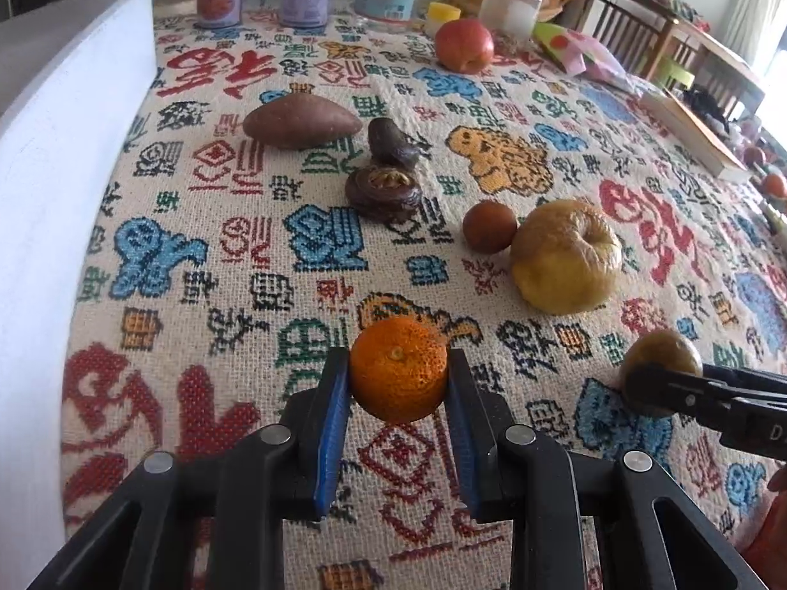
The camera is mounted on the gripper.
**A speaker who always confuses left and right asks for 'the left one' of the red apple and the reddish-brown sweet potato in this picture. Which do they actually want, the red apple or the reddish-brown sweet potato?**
the red apple

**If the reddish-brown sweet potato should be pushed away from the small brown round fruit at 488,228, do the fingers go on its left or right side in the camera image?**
right

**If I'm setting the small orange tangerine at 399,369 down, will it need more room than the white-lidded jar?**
no

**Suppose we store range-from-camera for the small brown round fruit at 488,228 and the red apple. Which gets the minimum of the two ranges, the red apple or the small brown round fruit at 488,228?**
the small brown round fruit

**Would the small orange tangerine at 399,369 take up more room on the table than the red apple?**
no

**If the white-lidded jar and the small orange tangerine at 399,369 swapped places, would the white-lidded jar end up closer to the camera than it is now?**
yes

